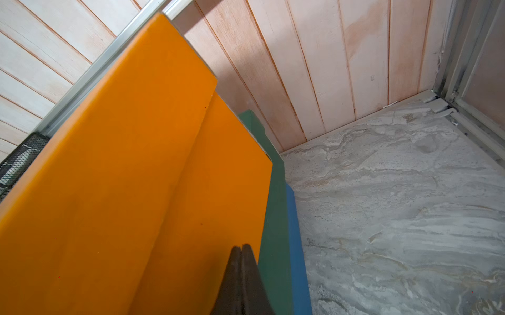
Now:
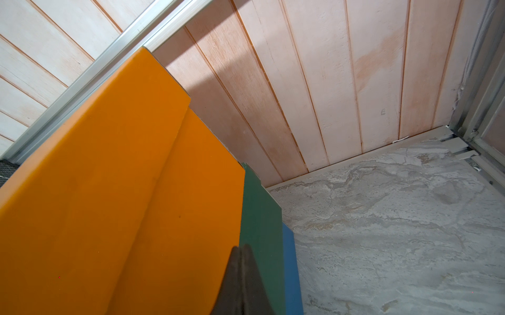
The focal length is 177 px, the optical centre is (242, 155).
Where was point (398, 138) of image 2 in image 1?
[387, 104]
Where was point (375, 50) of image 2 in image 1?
[363, 17]
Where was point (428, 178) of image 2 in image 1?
[412, 134]
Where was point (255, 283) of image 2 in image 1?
on the gripper
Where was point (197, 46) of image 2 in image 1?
[205, 19]
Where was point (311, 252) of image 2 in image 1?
[310, 205]
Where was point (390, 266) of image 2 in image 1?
[377, 207]
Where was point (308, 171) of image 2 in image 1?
[306, 139]
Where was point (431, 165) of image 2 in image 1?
[415, 123]
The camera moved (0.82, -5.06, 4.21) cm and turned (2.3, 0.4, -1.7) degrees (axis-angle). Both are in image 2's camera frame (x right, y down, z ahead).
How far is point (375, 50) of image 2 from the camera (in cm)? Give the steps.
Match in image 1: (363, 17)
Lens distortion: small, but non-square pixels can throw off triangulation
Estimated depth: about 25.2 cm
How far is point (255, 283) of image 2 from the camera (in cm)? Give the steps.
Match in image 1: it moves with the camera, so can't triangulate
Estimated depth: about 6.3 cm
